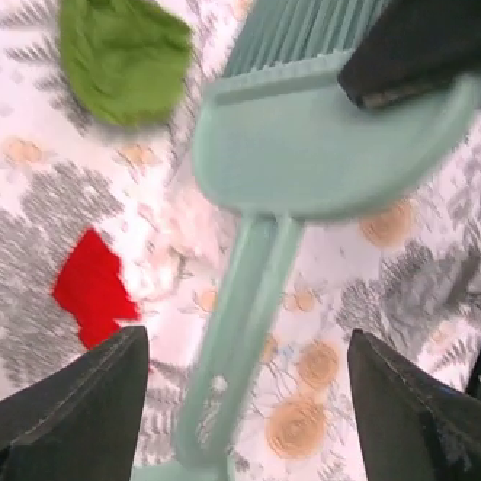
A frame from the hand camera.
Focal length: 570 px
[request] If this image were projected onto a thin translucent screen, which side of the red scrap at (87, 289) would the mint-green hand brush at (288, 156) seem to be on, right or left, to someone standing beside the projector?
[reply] Right.
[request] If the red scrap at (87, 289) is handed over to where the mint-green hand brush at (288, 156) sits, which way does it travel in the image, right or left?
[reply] Right.
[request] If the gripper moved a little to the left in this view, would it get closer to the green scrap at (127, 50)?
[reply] Yes.
